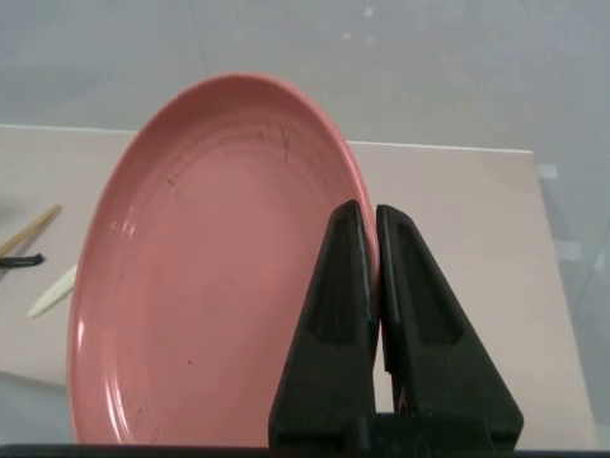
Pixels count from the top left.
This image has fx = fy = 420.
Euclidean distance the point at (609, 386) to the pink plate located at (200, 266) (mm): 1210
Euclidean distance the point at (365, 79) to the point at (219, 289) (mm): 642
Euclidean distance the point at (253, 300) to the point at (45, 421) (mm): 496
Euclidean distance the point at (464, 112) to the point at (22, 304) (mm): 737
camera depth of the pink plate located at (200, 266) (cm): 19
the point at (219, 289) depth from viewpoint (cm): 18
